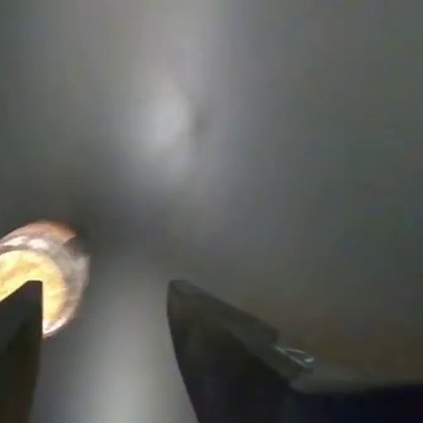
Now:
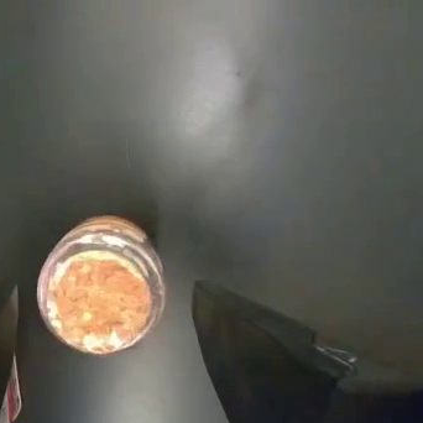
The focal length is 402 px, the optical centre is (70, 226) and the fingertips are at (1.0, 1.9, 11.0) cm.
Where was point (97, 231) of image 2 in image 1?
[25, 234]
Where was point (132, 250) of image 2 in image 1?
[55, 251]
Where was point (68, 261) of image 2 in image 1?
out of view
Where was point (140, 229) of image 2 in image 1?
[71, 233]
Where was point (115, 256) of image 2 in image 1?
[35, 255]
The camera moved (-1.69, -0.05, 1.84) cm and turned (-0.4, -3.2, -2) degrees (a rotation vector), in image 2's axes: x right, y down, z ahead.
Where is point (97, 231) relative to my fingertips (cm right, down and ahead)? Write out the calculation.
Match in image 1: (25, 234)
Lens distortion: small
With the camera's turn undone = (25, 234) rotated by (0.4, 3.2, 2) degrees = (47, 230)
Disparity in x = 47 - 97 = -50 px
Pixels from centre = 47 - 70 = -23 px
Depth = (focal length * move right - pixels from centre * move ahead) / disparity = (402 * (-1.69) - (-23) * 1.84) / (-50) = (-679.38 - (-42.32)) / (-50) = -637.06 / (-50) = 12.7 cm
Right of the camera = (x - centre x) * depth / focal length = (97 - 70) * 12.7 / 402 = 0.9 cm
Down from the camera = (y - centre y) * depth / focal length = (231 - 226) * 12.7 / 402 = 0.2 cm
From the fingertips = (right, down, depth) - fingertips = (0.9, 0.2, 12.7) - (1.0, 1.9, 11.0) = (-0.1, -1.7, 1.7) cm
Between the fingers? no
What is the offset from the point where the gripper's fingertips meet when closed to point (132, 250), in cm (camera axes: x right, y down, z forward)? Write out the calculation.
Match in image 1: (55, 251)
Lens distortion: small
With the camera's turn undone = (55, 251) rotated by (0.4, 3.2, 2) degrees = (77, 248)
Disparity in x = 77 - 132 = -55 px
Pixels from centre = 77 - 70 = 7 px
Depth = (focal length * move right - pixels from centre * move ahead) / disparity = (402 * (-1.69) - 7 * 1.84) / (-55) = (-679.38 - 12.88) / (-55) = -692.26 / (-55) = 12.6 cm
Right of the camera = (x - centre x) * depth / focal length = (132 - 70) * 12.6 / 402 = 1.9 cm
Down from the camera = (y - centre y) * depth / focal length = (250 - 226) * 12.6 / 402 = 0.8 cm
From the fingertips = (right, down, depth) - fingertips = (1.9, 0.8, 12.6) - (1.0, 1.9, 11.0) = (0.9, -1.1, 1.6) cm
Between the fingers? no
